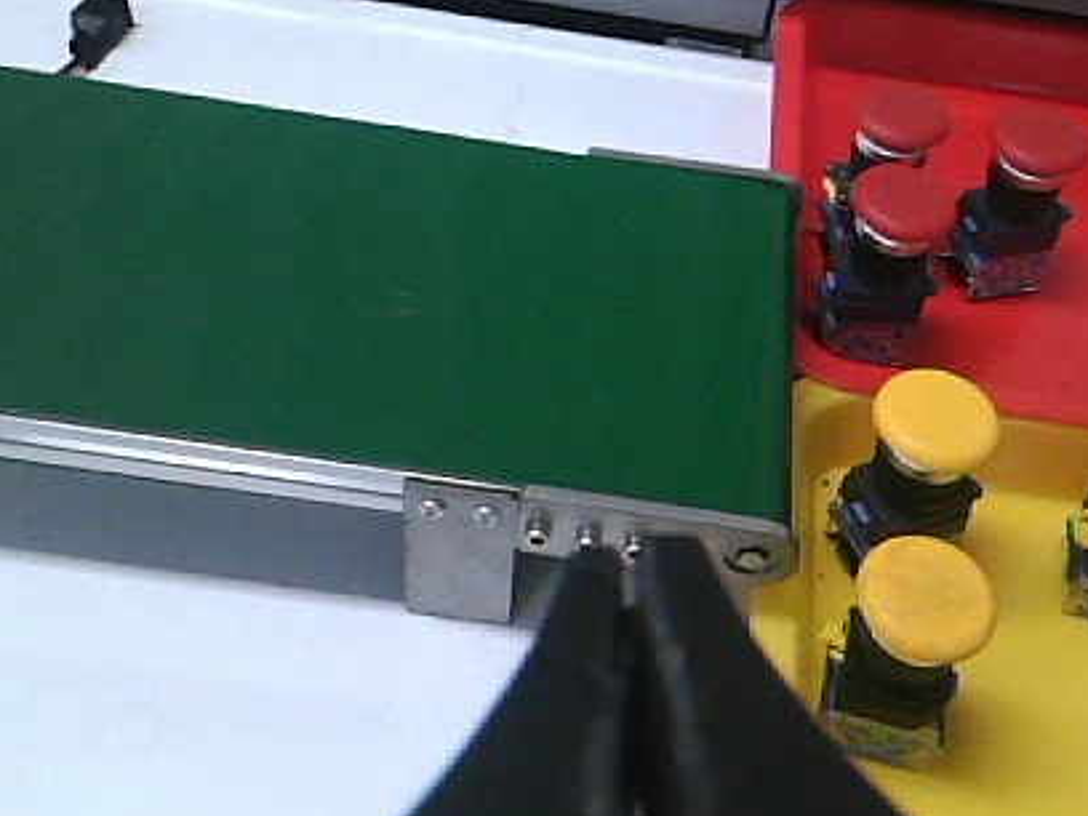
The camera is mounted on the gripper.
Input: Tell me if the round red button located at [905, 204] would slide into a 2 inches opening without touching the sides.
Output: Yes
